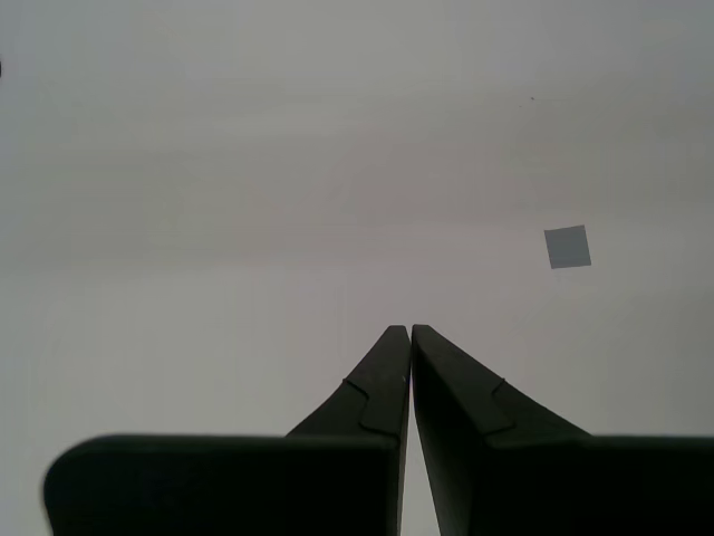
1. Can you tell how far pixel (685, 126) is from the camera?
258 mm
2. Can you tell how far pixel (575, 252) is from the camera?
250 mm
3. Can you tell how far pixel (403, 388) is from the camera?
71 mm
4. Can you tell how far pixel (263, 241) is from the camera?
264 mm
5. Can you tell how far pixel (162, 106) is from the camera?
286 mm
